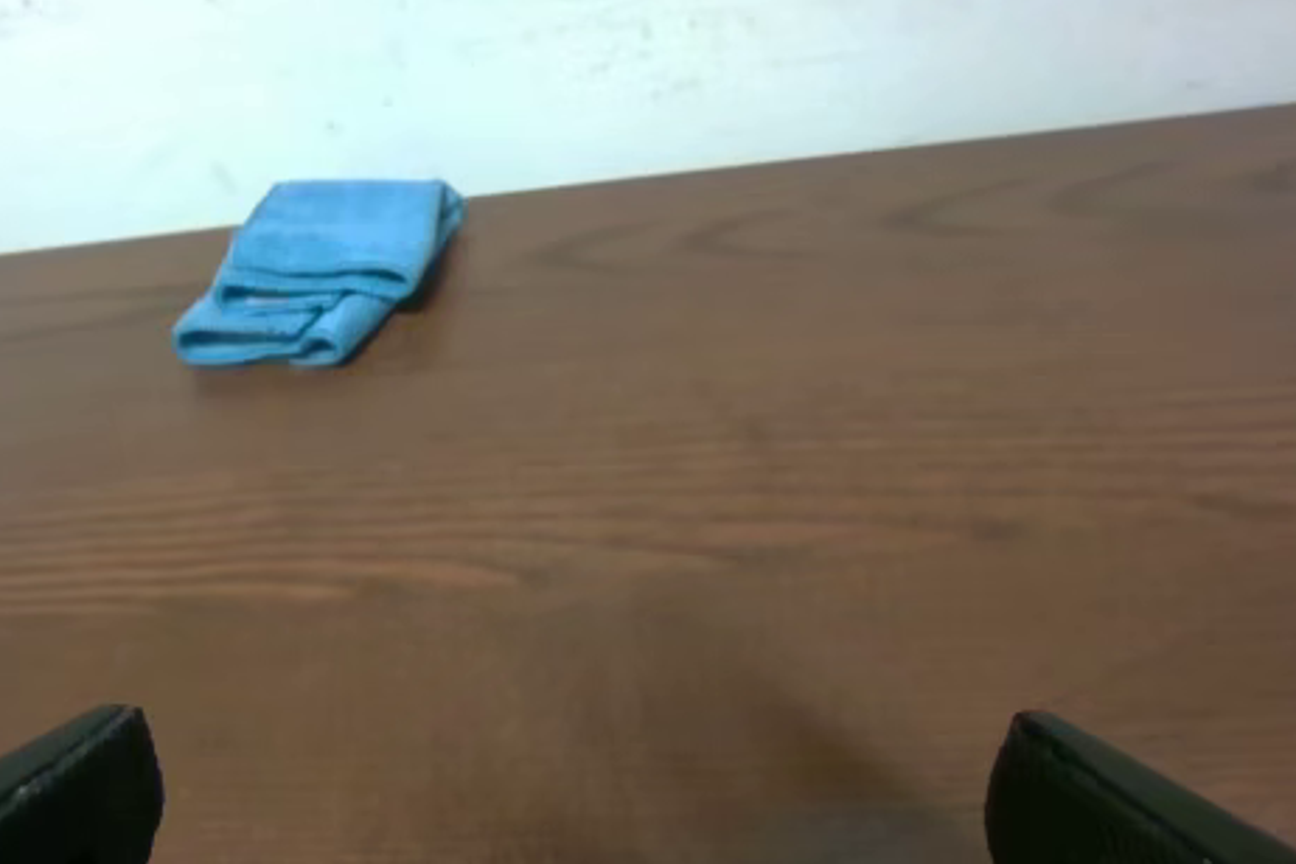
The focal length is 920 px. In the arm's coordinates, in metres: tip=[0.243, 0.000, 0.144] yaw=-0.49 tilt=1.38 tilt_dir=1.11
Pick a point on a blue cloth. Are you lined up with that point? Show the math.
Blue cloth: pixel (338, 245)
Where the gripper would land if lowered vertically: below the picture
Error right in the picture ~ -0.138 m
Error up in the picture ~ 0.393 m
Picture right, in the arm's axes = (cos(yaw), sin(yaw)) = (cos(-0.49), sin(-0.49)) = (0.882, -0.471)
Picture up, in the arm's axes = (-sin(yaw), cos(yaw)) = (0.471, 0.882)
Move = error right * picture right + error up * picture up = -0.138 * (0.882, -0.471) + 0.393 * (0.471, 0.882) = (0.063, 0.412) m
New position = tip + move = (0.243, 0.000) + (0.063, 0.412) = (0.306, 0.412) m
Length of the move = sqrt(0.063**2 + 0.412**2) = 0.417 m
Lined up (within 0.02 m)? 0.417 >= 0.02, so no
